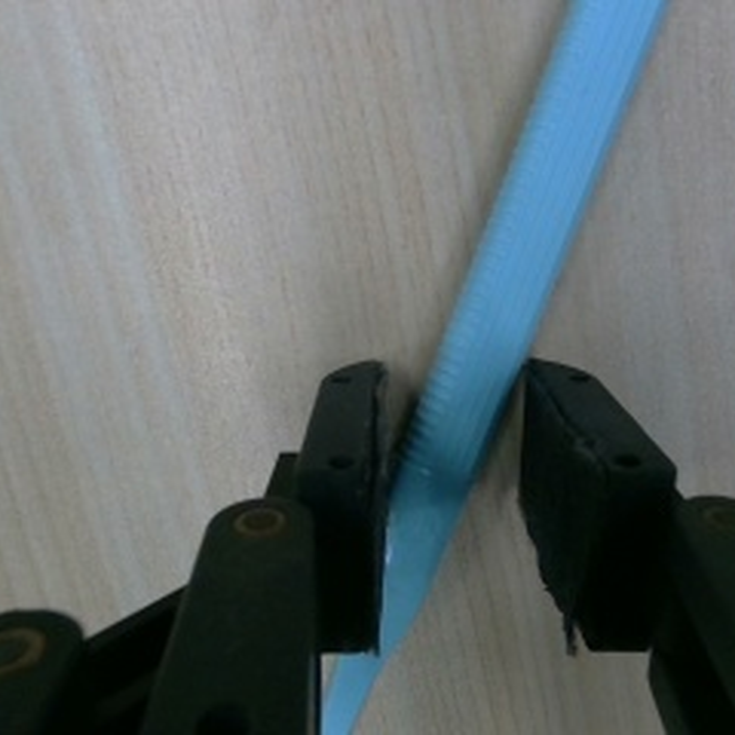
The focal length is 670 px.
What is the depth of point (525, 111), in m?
0.10
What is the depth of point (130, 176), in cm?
9.9
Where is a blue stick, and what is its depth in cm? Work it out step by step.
Pixel: (516, 258)
Opposite edges: (438, 346), (515, 375)
Span in pixels = √((515 − 438)² + (375 − 346)²) = 82 px
Actual span ≈ 1.3 cm
Depth = focal length × actual span ÷ span in pixels = 670 × 1.3 ÷ 82 = 10.6 cm
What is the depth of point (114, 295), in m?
0.10
